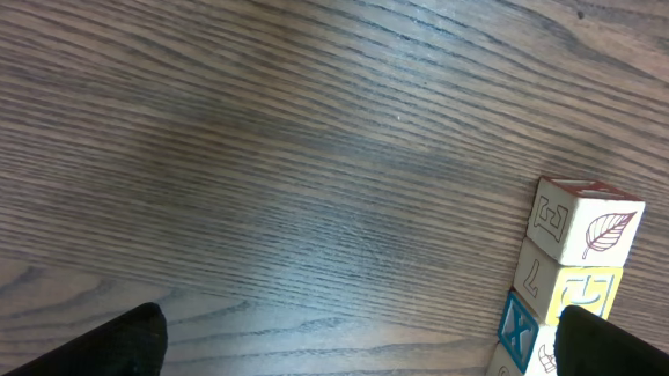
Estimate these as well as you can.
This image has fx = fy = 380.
For the fingers to line up with the white block @ (587,214), the hand should shift 94 mm right.
Along the tool axis, the white block @ (587,214) sits beyond the tool tip by 61 mm.
